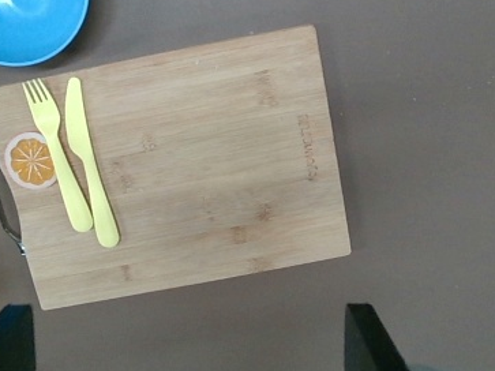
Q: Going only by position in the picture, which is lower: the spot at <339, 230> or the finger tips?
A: the finger tips
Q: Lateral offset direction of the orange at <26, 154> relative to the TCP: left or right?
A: left
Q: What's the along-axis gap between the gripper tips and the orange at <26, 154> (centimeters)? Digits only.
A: 35.3
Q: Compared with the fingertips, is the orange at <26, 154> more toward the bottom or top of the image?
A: top
